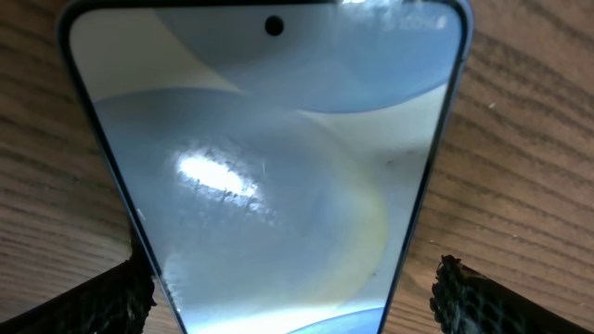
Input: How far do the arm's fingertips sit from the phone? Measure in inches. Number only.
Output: 2.2
